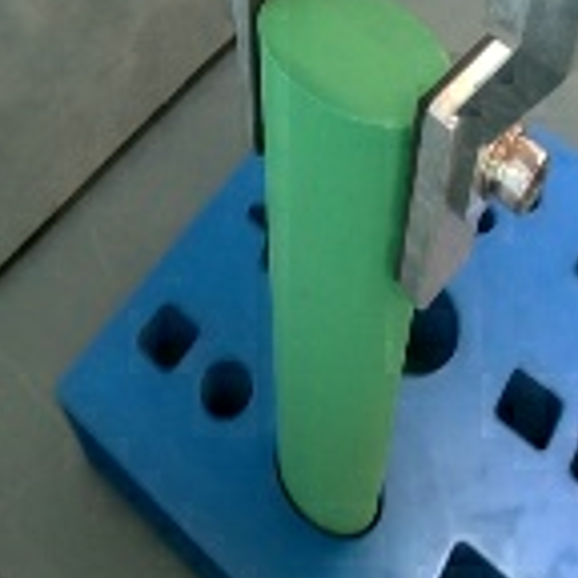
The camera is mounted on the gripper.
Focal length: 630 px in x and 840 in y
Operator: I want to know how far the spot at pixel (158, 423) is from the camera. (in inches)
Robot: Approximately 9.9 in.
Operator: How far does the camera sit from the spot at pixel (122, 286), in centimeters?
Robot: Approximately 34.7 cm.
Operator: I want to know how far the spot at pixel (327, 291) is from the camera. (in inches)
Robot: Approximately 6.0 in.
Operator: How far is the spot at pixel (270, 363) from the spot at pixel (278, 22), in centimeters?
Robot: Approximately 14.5 cm.
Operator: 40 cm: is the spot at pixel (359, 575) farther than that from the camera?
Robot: No.
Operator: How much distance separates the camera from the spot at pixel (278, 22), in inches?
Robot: Approximately 5.3 in.
